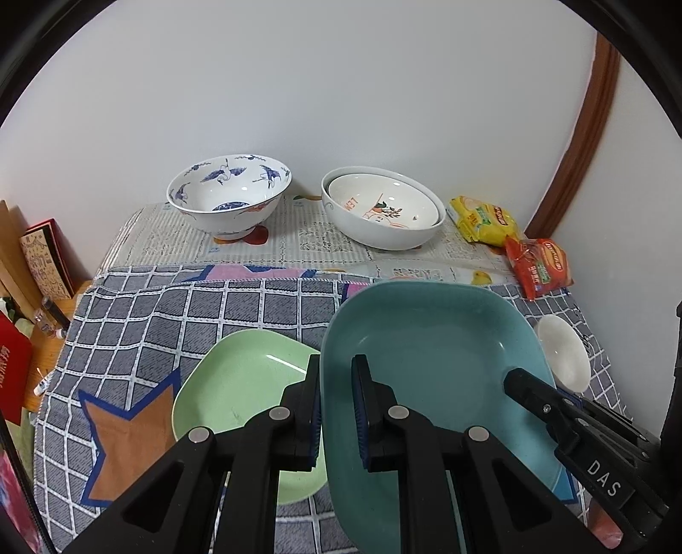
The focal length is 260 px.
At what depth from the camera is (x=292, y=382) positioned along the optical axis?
0.762 ft

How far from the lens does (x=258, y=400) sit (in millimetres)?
219

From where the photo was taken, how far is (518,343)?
0.462 feet

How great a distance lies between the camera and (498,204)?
0.541 metres

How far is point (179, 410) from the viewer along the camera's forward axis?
177mm

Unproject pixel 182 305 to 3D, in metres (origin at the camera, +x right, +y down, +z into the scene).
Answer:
(-0.171, 0.010, 0.257)

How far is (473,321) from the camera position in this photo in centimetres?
15.9

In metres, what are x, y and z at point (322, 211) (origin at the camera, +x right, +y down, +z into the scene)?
(-0.024, -0.148, 0.437)

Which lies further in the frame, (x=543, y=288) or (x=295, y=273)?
(x=543, y=288)

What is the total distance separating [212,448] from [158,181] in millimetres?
499

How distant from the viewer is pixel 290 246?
362 millimetres

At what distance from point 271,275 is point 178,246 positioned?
16.6 cm

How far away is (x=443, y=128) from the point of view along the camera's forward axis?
1.291 feet

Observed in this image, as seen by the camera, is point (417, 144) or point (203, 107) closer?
point (203, 107)

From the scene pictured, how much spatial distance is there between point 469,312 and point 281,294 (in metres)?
0.200

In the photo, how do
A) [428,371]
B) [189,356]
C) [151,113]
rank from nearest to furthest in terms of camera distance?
[428,371] < [189,356] < [151,113]

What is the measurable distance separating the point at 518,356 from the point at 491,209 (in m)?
0.437

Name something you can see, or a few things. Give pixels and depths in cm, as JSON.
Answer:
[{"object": "teal square plate", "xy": [431, 341], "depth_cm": 15.5}, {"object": "light green plate", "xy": [239, 392], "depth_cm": 22.0}, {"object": "blue-patterned bowl", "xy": [228, 196], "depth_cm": 39.0}, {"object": "grey checked cloth", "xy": [171, 311], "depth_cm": 24.9}]
